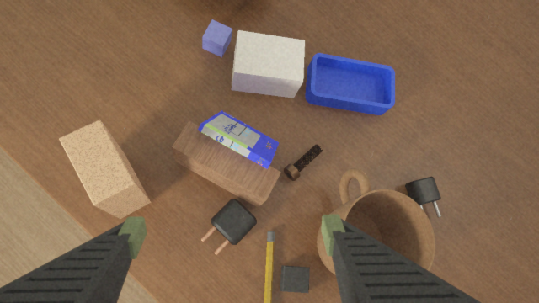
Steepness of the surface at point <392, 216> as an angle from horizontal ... 86 degrees
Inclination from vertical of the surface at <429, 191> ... 90 degrees
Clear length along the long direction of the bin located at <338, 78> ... 9.5 cm
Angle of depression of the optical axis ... 72 degrees
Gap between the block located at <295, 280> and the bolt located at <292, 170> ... 9.2 cm
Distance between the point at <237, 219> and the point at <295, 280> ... 8.8 cm
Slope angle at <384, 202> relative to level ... 88 degrees
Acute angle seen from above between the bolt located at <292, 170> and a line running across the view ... 43 degrees
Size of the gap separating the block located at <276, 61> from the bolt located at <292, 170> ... 6.5 cm
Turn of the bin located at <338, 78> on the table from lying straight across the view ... 6 degrees
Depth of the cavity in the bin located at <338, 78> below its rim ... 2.0 cm
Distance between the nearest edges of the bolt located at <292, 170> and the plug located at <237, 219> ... 6.1 cm
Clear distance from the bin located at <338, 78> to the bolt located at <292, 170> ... 5.4 cm
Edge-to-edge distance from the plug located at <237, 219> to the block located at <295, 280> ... 5.0 cm
